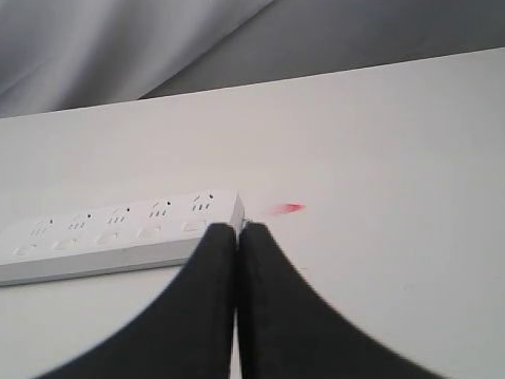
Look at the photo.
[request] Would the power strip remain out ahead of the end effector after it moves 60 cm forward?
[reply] no
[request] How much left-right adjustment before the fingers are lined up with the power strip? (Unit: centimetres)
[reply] 7.0 left
